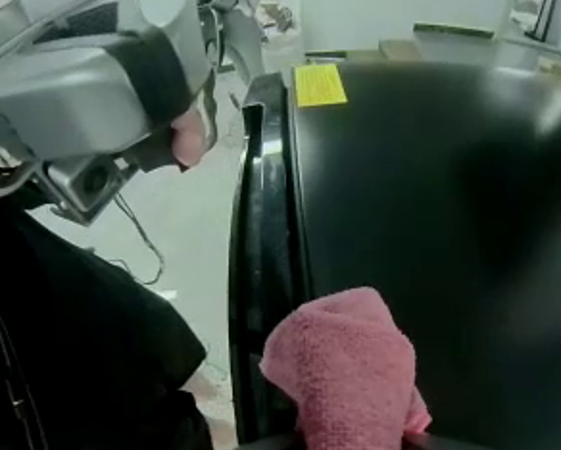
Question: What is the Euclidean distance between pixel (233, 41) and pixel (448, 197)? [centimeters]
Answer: Around 235 centimeters.

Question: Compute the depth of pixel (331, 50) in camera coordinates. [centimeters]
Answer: Roughly 304 centimeters from the viewpoint.

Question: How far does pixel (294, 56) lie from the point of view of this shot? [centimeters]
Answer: Somewhere near 262 centimeters.

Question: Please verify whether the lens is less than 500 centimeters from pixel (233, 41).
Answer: yes

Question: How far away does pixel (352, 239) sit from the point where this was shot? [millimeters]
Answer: About 156 millimeters.

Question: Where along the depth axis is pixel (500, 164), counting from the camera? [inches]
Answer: 7 inches.

